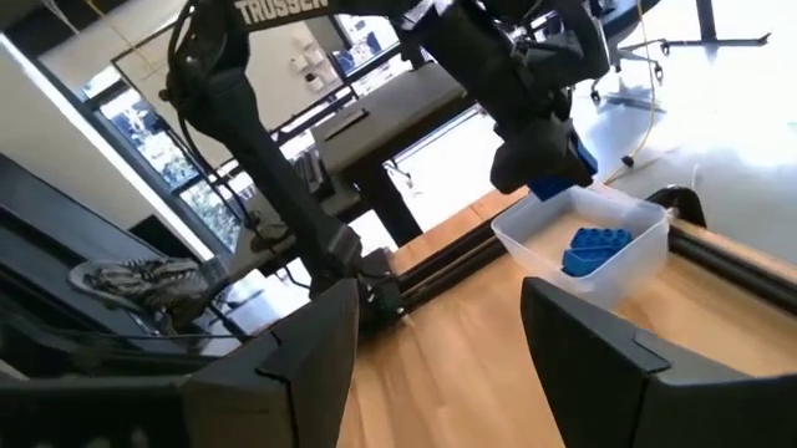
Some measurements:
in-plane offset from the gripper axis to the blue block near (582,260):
193 millimeters right and 148 millimeters down.
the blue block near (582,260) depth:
470 millimeters.
